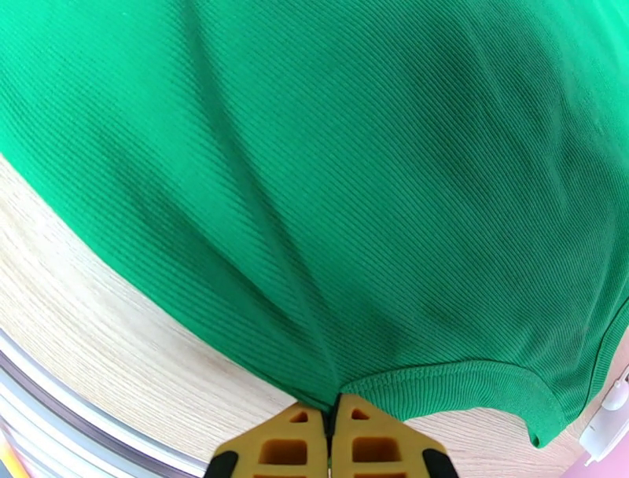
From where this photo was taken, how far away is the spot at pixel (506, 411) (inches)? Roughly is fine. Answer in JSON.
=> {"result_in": 6}
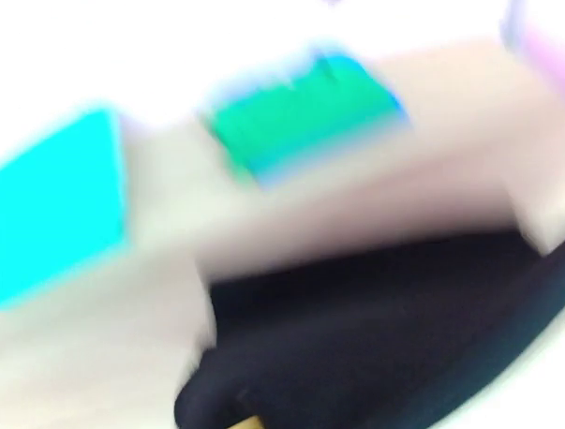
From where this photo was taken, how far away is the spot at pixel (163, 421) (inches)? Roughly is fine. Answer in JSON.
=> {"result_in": 15}
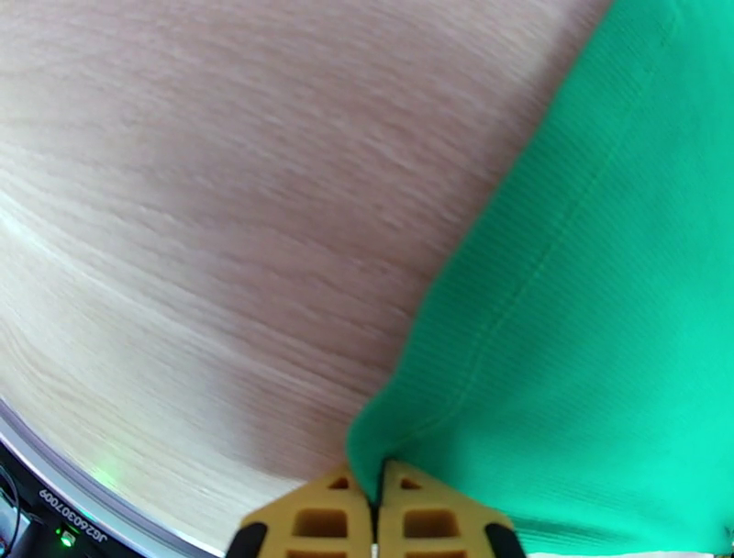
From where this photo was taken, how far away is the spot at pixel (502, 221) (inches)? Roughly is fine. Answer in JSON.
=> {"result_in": 3}
